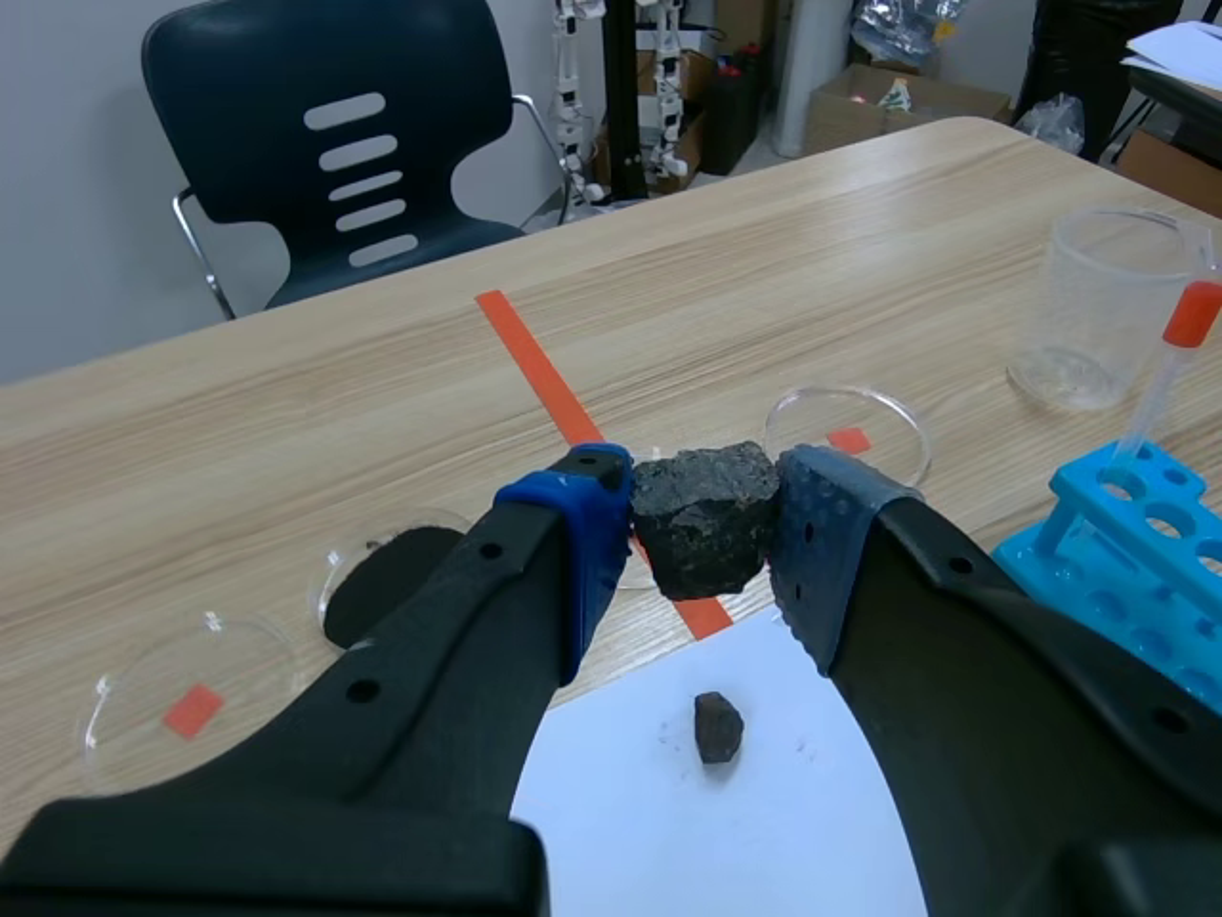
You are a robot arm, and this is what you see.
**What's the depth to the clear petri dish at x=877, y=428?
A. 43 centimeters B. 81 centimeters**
A

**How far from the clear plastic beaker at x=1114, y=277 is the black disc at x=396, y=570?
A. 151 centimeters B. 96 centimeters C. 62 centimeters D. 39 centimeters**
D

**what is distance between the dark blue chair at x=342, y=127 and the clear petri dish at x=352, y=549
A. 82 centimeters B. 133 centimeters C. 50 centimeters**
A

